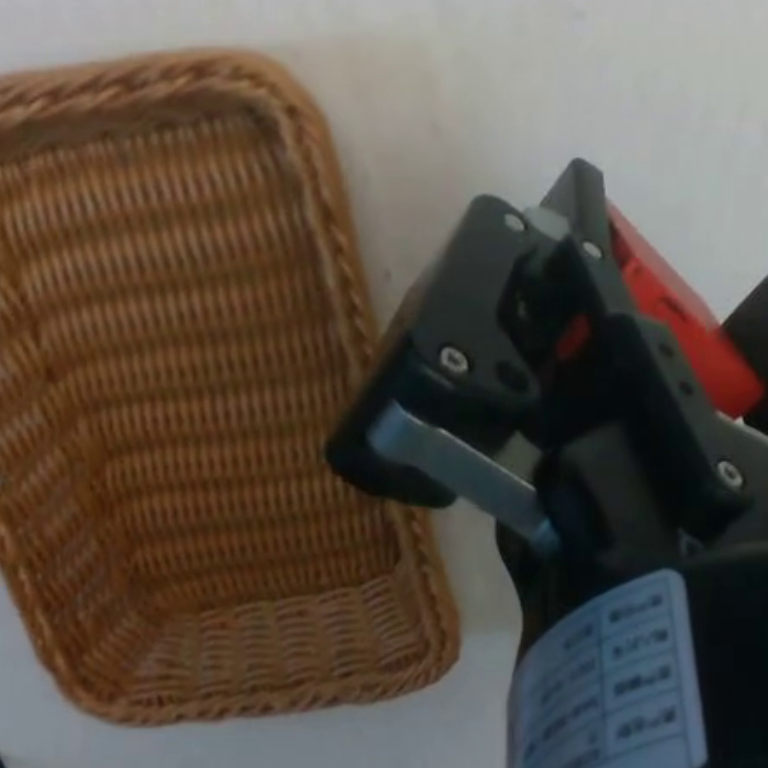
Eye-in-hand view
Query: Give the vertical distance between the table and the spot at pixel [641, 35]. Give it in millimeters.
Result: around 0 millimetres
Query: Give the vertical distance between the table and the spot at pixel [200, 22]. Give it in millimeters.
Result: around 0 millimetres
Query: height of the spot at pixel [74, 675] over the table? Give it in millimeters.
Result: around 59 millimetres
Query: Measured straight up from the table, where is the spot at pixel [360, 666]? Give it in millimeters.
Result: around 51 millimetres
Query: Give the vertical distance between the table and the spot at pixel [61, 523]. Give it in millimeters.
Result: around 36 millimetres
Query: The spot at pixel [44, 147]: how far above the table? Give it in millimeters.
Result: around 17 millimetres
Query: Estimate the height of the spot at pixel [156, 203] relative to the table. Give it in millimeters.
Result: around 15 millimetres
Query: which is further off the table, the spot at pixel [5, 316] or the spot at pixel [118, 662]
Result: the spot at pixel [118, 662]
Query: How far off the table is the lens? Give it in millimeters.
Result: around 429 millimetres
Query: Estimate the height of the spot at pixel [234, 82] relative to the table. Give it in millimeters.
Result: around 65 millimetres
